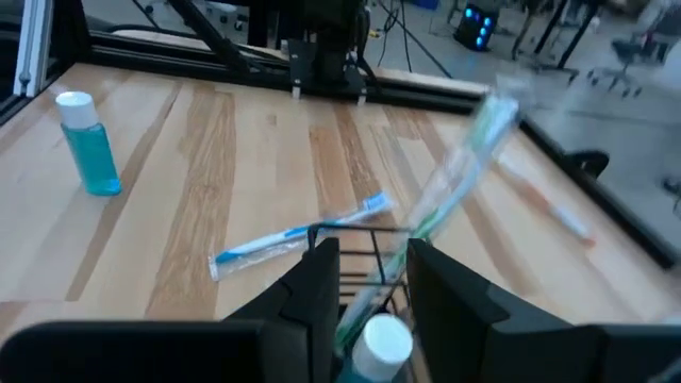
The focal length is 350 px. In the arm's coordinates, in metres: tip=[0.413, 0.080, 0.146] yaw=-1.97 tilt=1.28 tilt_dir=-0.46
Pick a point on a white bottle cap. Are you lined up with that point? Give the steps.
White bottle cap: pixel (380, 343)
Where the gripper would land, going straight down: below the image
Error right in the image ≈ 0.018 m
Error up in the image ≈ 0.003 m
Image right, in the arm's axes = (cos(yaw), sin(yaw)) = (cos(-1.97), sin(-1.97)) = (-0.389, -0.921)
Image up, in the arm's axes = (-sin(yaw), cos(yaw)) = (0.921, -0.389)
Move = error right · image right + error up · image up = 0.018 · (-0.389, -0.921) + 0.003 · (0.921, -0.389) = (-0.004, -0.018) m
Target = tip + move = (0.413, 0.080) + (-0.004, -0.018) = (0.409, 0.062) m
Length of the move = √((-0.004)² + (-0.018)²) = 0.018 m
Lined up (within 0.02 m)? 0.018 < 0.02, so yes
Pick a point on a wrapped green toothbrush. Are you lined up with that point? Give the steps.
Wrapped green toothbrush: pixel (458, 175)
Where the gripper would land, going straight down: below the image
Error right in the image ≈ 0.055 m
Error up in the image ≈ 0.075 m
Image right, in the arm's axes = (cos(yaw), sin(yaw)) = (cos(-1.97), sin(-1.97)) = (-0.389, -0.921)
Image up, in the arm's axes = (-sin(yaw), cos(yaw)) = (0.921, -0.389)
Move = error right · image right + error up · image up = 0.055 · (-0.389, -0.921) + 0.075 · (0.921, -0.389) = (0.048, -0.080) m
Target = tip + move = (0.413, 0.080) + (0.048, -0.080) = (0.461, 0.000) m
Length of the move = √(0.048² + (-0.080)²) = 0.093 m
Lined up (within 0.02 m)? 0.093 ≥ 0.02, so no
